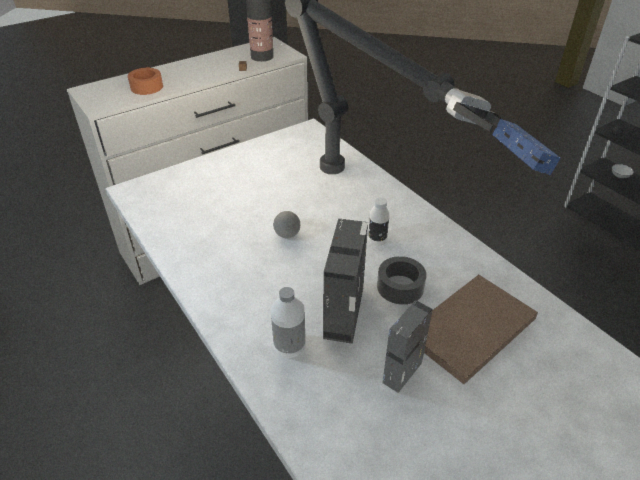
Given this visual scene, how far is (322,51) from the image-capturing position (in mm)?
1467

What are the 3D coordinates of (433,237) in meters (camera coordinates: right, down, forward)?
(0.295, -0.007, 1.439)

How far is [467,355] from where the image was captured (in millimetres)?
1126

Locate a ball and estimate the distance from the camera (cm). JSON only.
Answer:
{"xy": [286, 224], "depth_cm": 138.7}

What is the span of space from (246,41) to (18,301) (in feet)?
4.92

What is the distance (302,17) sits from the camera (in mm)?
1424

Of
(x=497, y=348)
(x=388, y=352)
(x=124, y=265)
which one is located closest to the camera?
(x=388, y=352)

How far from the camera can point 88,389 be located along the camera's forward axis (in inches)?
75.00

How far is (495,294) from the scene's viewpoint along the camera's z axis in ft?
4.11

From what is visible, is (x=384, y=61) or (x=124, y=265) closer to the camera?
(x=384, y=61)

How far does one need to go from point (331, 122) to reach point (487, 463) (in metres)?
0.96

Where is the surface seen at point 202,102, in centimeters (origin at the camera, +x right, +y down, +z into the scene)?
(-41.8, -48.9, 196.7)

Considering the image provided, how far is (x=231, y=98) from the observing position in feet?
6.65

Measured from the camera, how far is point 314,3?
4.626 ft

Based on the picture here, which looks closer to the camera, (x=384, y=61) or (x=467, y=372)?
(x=467, y=372)

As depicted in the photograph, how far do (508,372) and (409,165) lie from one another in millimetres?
1942

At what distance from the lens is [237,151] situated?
1751 millimetres

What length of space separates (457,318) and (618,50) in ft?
9.59
